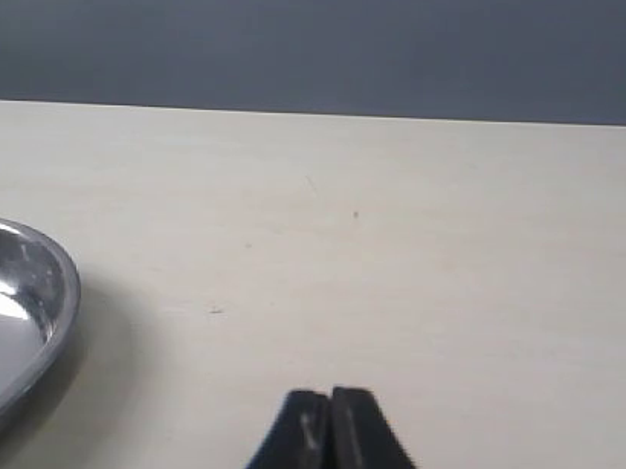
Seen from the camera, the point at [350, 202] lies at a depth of 49.9 cm.
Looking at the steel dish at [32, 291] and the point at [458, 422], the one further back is the steel dish at [32, 291].
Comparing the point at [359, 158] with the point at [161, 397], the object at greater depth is the point at [359, 158].
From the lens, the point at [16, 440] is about 33.2 cm away.
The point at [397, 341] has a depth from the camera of 38.0 cm.
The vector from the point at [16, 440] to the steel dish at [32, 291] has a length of 8.7 cm.
